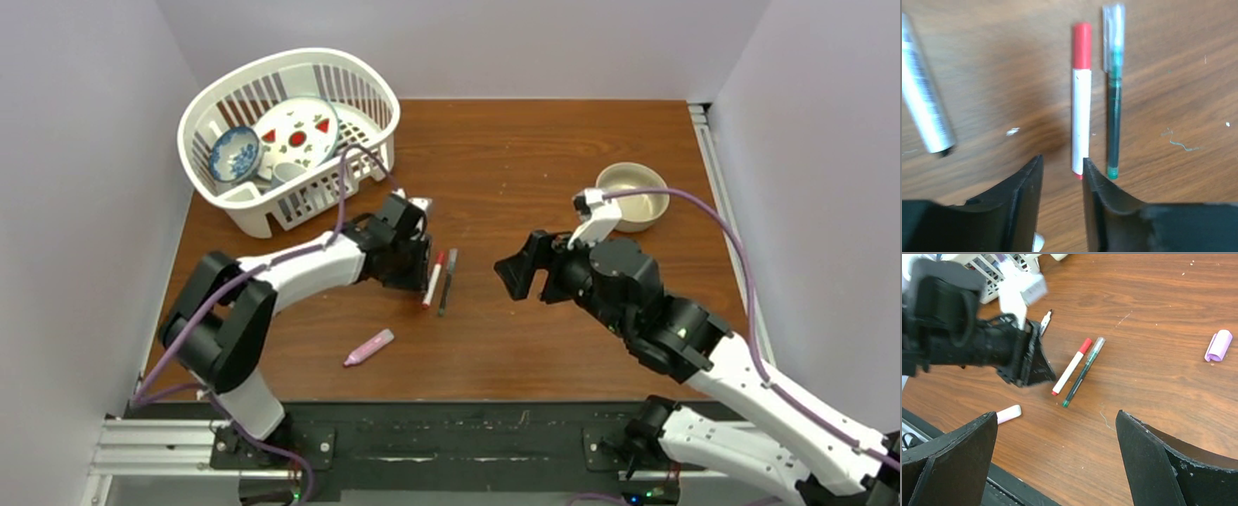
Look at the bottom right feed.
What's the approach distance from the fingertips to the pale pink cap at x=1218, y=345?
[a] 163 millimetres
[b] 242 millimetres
a

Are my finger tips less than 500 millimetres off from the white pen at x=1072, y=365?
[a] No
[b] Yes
b

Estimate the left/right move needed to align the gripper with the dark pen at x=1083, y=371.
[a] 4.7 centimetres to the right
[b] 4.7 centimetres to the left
a

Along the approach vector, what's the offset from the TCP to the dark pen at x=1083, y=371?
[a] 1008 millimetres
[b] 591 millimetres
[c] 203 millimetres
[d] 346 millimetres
c

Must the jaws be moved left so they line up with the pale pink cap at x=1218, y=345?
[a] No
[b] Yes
a

